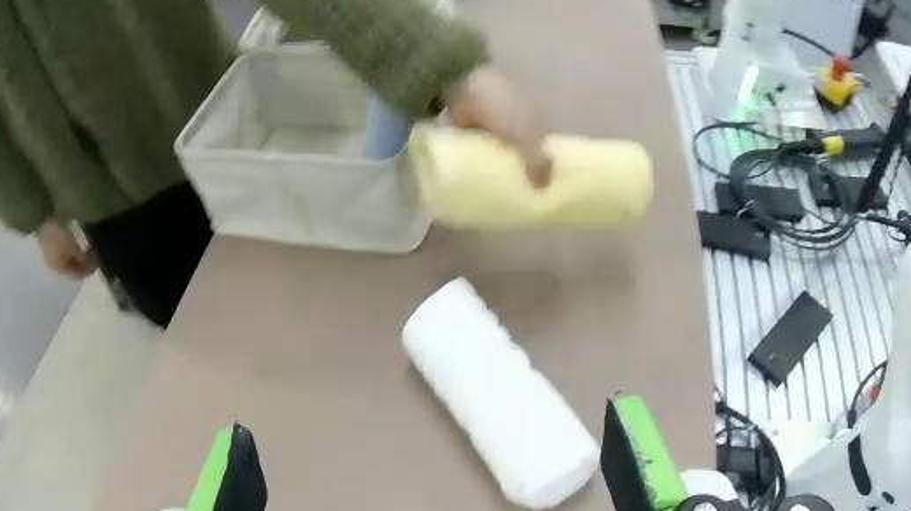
Would you say the white roll is wider than 5 cm? Reply YES or NO. Answer: YES.
Give me the range from the camera to the white roll. Answer: About 52.1 cm.
